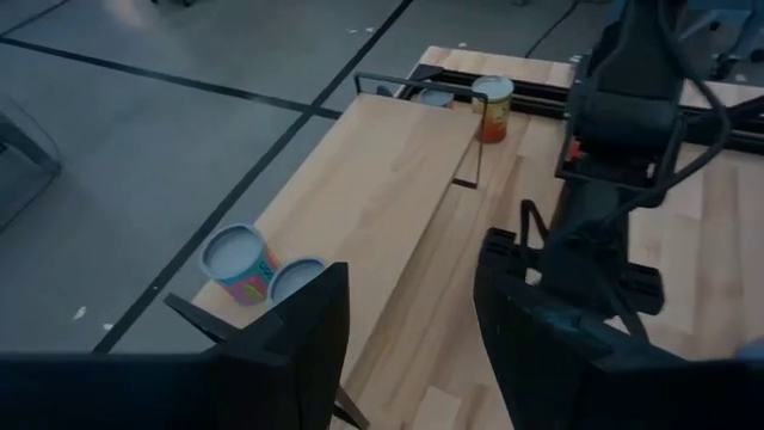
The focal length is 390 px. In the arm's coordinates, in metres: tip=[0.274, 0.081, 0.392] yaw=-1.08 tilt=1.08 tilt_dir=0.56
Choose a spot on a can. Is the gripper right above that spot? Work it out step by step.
Can: at (236, 262)
Going straight down, the gripper lands: below the picture
Offset right in the picture ≈ -0.181 m
Offset up in the picture ≈ 0.162 m
Picture right, in the arm's axes = (cos(yaw), sin(yaw)) = (cos(-1.08), sin(-1.08)) = (0.471, -0.882)
Picture up, in the arm's axes = (-sin(yaw), cos(yaw)) = (0.882, 0.471)
Move = offset right · picture right + offset up · picture up = -0.181 · (0.471, -0.882) + 0.162 · (0.882, 0.471) = (0.058, 0.236) m
Goal = tip + move = (0.274, 0.081) + (0.058, 0.236) = (0.332, 0.317) m
Length of the move = √(0.058² + 0.236²) = 0.243 m
Lined up (within 0.02 m)? 0.243 ≥ 0.02, so no
